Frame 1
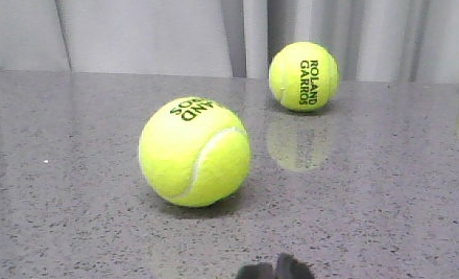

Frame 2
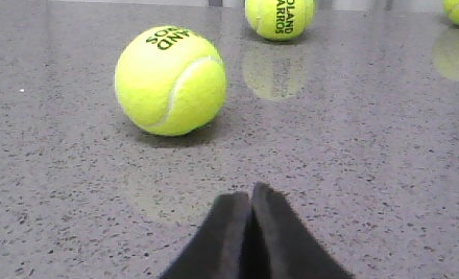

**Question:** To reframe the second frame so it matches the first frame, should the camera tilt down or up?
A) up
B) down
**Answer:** A

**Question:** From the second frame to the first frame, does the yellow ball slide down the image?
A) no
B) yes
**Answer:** B

